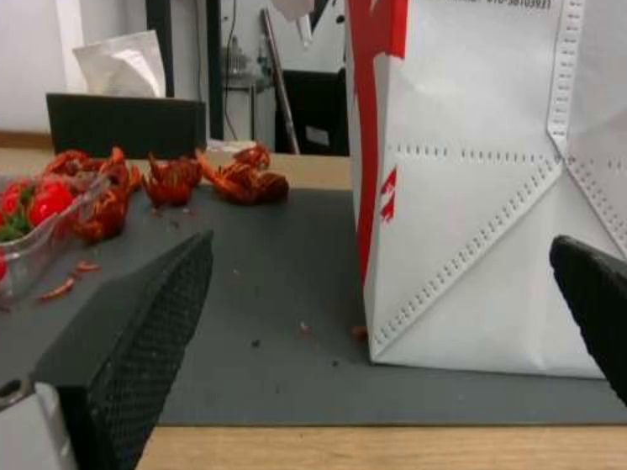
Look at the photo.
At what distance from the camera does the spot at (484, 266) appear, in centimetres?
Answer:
22.2 centimeters
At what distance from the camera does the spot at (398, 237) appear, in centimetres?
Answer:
22.1 centimeters
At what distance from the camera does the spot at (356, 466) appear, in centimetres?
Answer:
18.6 centimeters
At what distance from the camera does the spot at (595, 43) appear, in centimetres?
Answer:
19.4 centimeters
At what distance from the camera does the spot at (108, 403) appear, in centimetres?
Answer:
7.4 centimeters
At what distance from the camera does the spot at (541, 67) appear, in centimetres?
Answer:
19.9 centimeters
